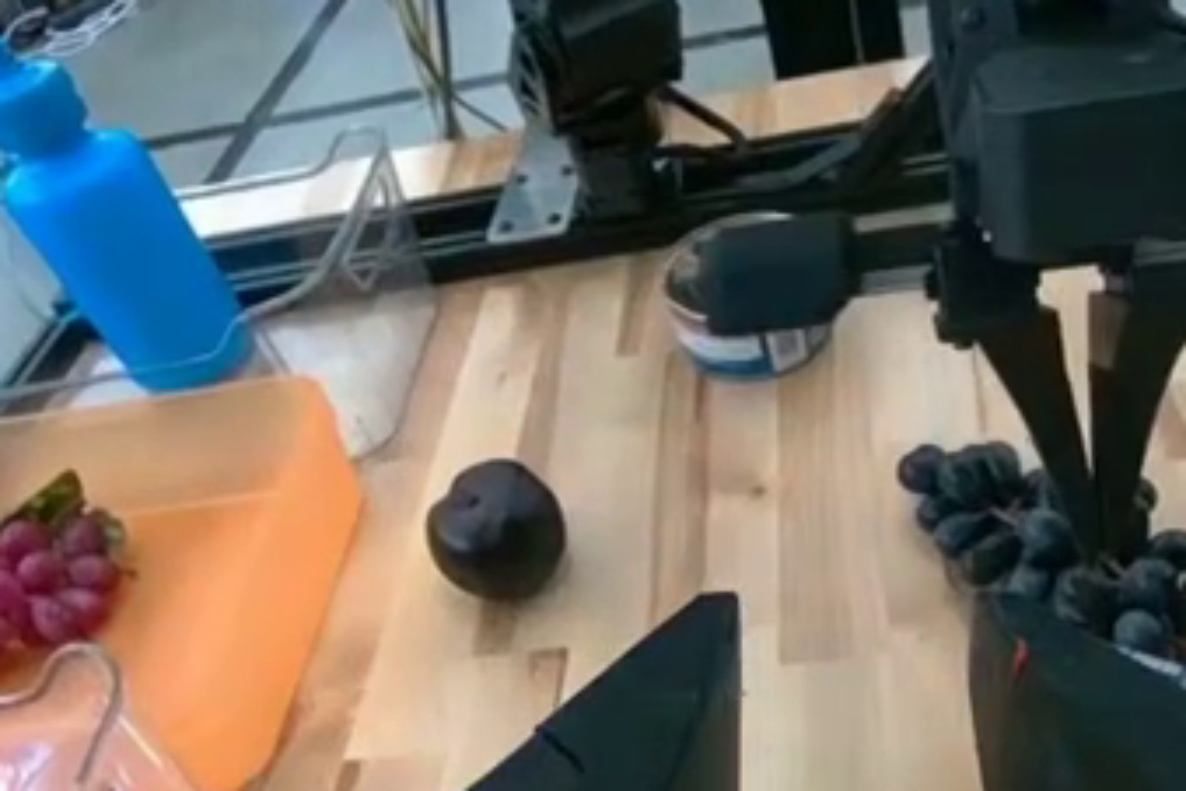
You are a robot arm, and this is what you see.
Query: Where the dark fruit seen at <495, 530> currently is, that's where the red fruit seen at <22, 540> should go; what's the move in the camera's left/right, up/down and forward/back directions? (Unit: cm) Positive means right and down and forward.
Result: 22.9, -1.0, -5.0
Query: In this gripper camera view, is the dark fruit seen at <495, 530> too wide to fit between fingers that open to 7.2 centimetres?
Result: no
